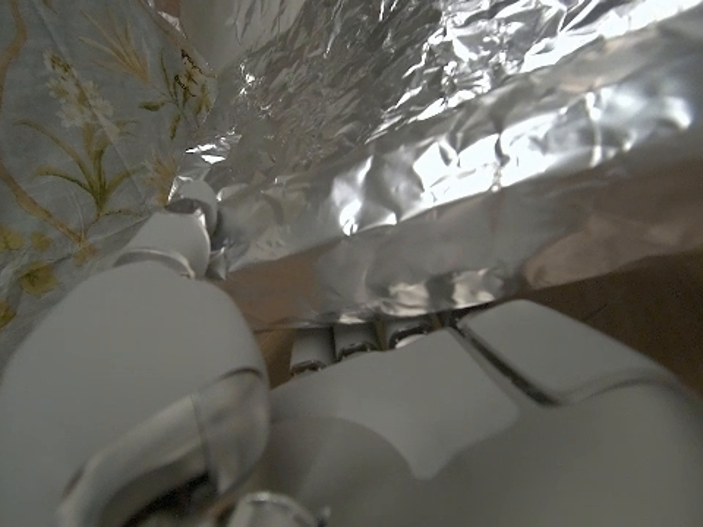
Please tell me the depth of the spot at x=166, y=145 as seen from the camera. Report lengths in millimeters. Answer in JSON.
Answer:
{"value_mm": 468}
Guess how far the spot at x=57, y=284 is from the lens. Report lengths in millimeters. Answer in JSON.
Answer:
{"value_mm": 312}
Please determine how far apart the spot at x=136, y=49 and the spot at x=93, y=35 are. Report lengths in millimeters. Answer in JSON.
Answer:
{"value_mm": 65}
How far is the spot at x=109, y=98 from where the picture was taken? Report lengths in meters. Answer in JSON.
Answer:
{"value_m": 0.403}
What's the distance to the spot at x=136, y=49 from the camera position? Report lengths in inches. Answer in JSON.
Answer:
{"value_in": 18.2}
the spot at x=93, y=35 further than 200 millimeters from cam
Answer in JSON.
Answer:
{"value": true}
